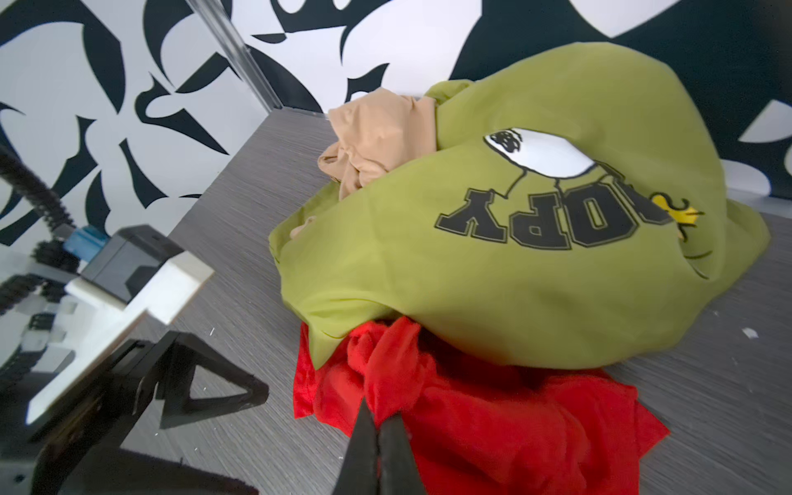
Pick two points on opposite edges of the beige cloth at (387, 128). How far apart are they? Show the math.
Physical span ≈ 17.2 cm
Endpoints: (318, 163), (435, 104)
Span in the image = √((435 - 318)² + (163 - 104)²) = 131 px
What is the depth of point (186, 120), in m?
0.540
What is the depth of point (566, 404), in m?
0.189
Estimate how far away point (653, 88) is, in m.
0.211
